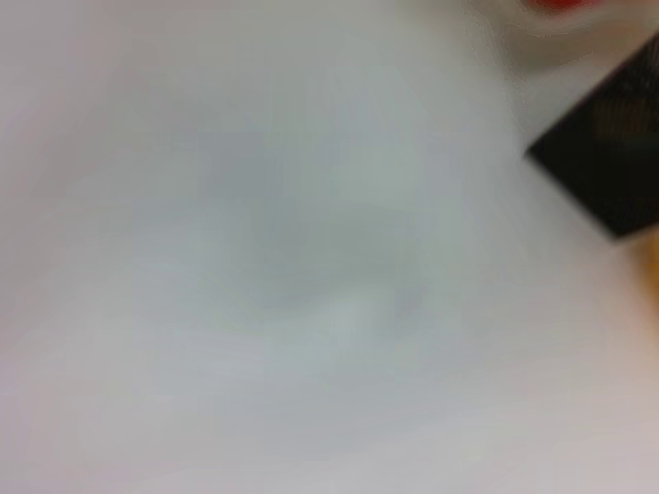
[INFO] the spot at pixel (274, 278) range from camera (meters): 0.313
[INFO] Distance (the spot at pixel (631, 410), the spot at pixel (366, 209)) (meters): 0.170
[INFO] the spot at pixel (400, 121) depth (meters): 0.347
